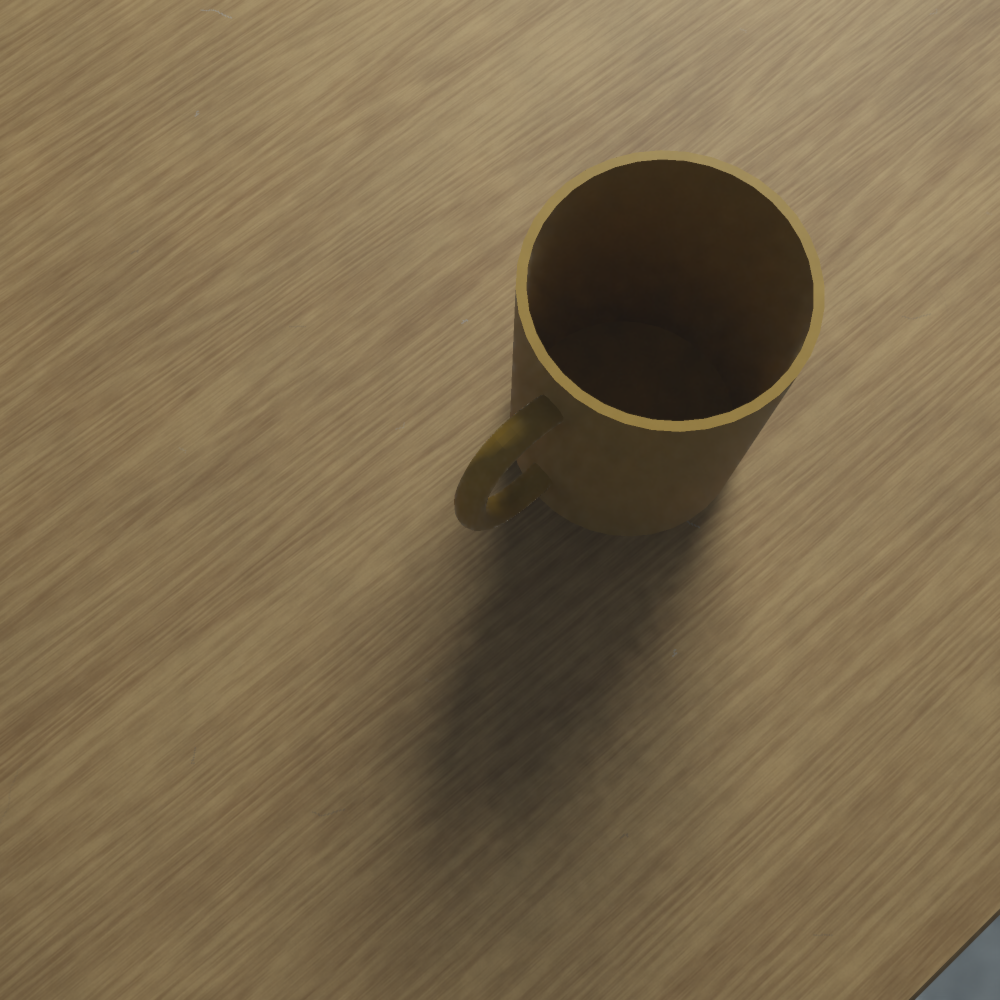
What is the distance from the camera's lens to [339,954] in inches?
14.91

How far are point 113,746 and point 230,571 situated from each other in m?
0.071

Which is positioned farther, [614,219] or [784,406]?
[784,406]

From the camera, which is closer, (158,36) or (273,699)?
(273,699)

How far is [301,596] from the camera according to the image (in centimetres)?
41.2

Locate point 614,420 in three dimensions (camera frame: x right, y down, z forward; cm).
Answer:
(3.1, -2.1, 31.1)

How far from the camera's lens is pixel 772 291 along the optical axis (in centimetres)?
35.7

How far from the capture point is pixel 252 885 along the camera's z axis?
38.4 centimetres

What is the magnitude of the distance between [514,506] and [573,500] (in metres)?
0.021

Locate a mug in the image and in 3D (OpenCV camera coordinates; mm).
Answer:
[650,337], at (57, -61, 436)

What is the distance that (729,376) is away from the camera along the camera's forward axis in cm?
42.3

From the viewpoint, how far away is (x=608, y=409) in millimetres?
311

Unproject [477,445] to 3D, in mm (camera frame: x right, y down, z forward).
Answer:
(-8, -20, 428)

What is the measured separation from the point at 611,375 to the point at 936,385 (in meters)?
0.123

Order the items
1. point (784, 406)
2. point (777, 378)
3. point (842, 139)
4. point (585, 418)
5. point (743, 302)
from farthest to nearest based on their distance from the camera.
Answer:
point (842, 139) → point (784, 406) → point (743, 302) → point (777, 378) → point (585, 418)

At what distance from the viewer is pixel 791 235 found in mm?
330

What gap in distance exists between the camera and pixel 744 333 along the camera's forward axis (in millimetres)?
393
